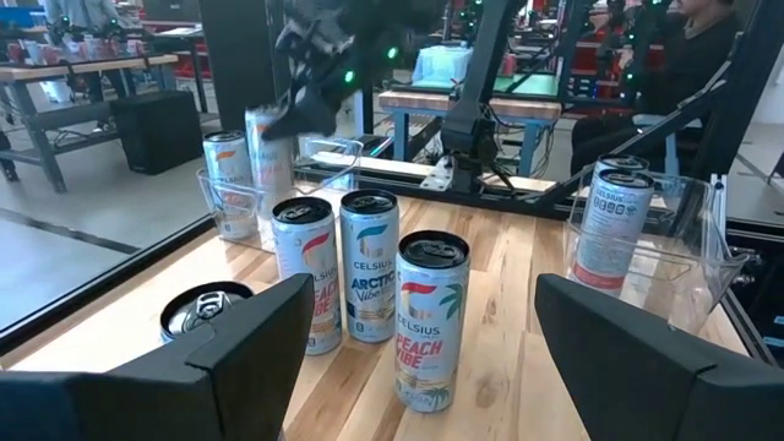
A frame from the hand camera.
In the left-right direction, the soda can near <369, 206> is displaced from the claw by 0.034 m to the left.
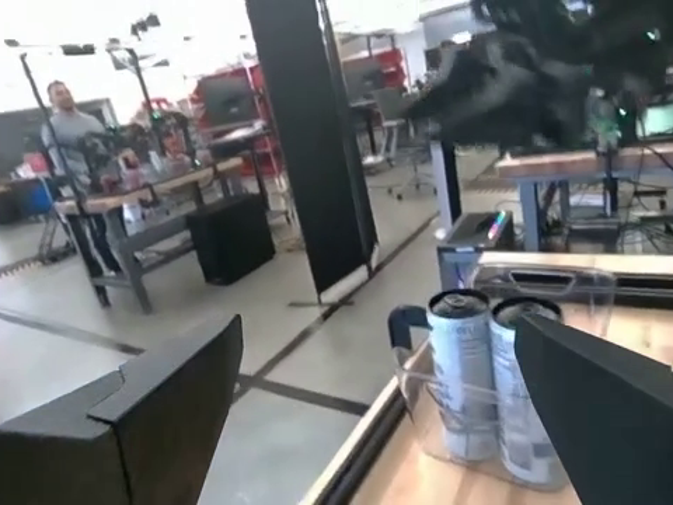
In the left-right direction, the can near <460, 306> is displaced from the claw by 0.090 m to the right.
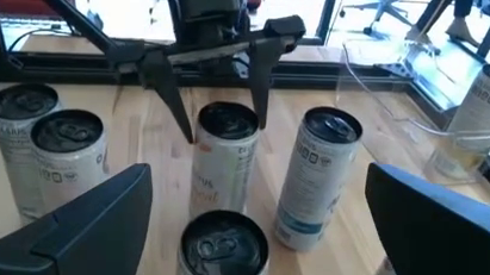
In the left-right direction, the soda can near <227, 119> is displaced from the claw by 0.012 m to the left.
